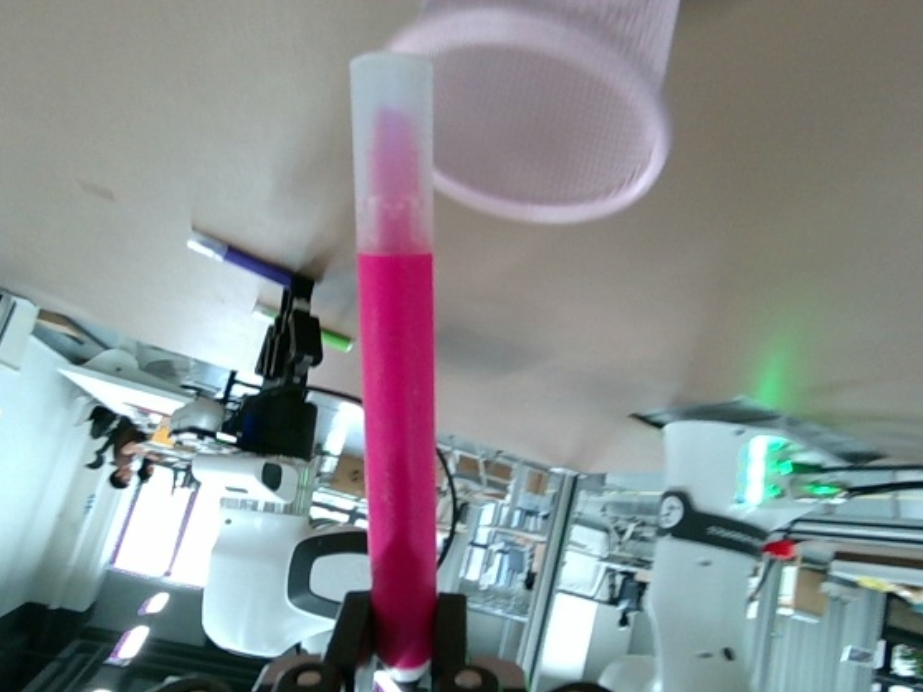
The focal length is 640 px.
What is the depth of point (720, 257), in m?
0.416
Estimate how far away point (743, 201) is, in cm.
35.2
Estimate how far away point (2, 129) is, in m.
0.487
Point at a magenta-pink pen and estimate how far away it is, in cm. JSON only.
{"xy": [389, 81], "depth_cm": 11.8}
